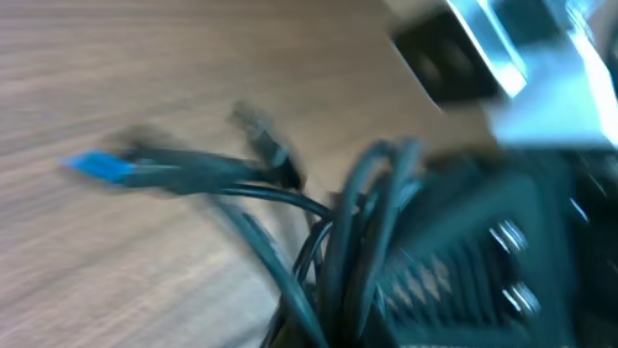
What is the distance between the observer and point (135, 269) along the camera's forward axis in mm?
297

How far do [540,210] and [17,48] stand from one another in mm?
409

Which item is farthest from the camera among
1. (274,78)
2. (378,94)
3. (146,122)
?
(378,94)

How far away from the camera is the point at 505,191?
115mm

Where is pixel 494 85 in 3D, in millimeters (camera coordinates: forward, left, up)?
(128, -62, 29)

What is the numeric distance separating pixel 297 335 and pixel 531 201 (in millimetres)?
83

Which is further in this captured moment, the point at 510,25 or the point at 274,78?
the point at 274,78

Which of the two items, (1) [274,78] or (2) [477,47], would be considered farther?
(1) [274,78]

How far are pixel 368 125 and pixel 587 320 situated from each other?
43.3 centimetres

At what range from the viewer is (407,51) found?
14.9 centimetres

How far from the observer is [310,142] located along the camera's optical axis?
18.16 inches

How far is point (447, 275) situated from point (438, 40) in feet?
0.257

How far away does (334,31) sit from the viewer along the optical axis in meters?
0.632

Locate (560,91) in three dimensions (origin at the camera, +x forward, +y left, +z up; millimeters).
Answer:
(121, -80, 26)

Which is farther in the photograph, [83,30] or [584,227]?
[83,30]

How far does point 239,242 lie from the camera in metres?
0.348

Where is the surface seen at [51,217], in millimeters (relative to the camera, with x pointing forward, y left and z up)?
(290, 178, -30)

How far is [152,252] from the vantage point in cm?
30.9

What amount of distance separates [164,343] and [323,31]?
19.24 inches

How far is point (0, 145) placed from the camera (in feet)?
0.991

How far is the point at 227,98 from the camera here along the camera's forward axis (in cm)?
43.8

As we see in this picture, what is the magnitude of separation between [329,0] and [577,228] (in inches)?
25.35

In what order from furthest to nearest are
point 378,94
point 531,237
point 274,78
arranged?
point 378,94, point 274,78, point 531,237
